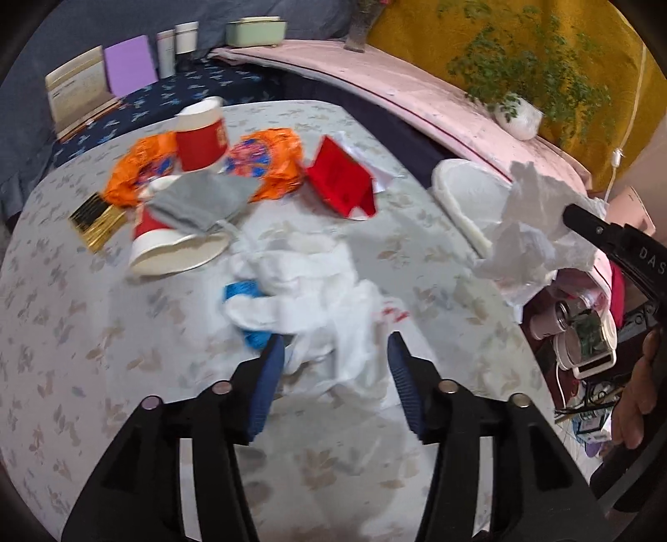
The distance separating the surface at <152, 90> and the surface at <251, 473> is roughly 36 inches.
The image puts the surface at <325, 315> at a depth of 6 inches.
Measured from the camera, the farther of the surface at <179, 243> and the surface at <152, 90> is the surface at <152, 90>.
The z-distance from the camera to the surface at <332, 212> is 10 inches.
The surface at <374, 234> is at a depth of 10 inches.
